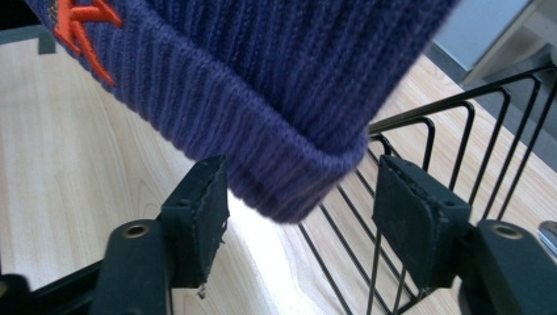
How much further from the camera does the point at column 460, row 74 appear to be than the point at column 45, row 36?
[a] 1593 millimetres
[b] 897 millimetres
Answer: [b]
Checking: how far is the point at column 111, row 148 from my camera right now?
[a] 750 millimetres
[b] 320 millimetres
[c] 490 millimetres
[d] 209 millimetres
Answer: [b]
How much distance separates the camera from the point at column 435, row 150?
[a] 367 millimetres
[b] 139 millimetres
[c] 85 millimetres
[d] 226 millimetres
Answer: [a]
Depth comparison between the point at column 476, row 202 and the point at column 44, row 187: which is farther?
[a] the point at column 44, row 187
[b] the point at column 476, row 202
Answer: [b]
In this picture, how far from the camera is the point at column 230, row 244?
[a] 198 millimetres
[b] 279 millimetres
Answer: [b]
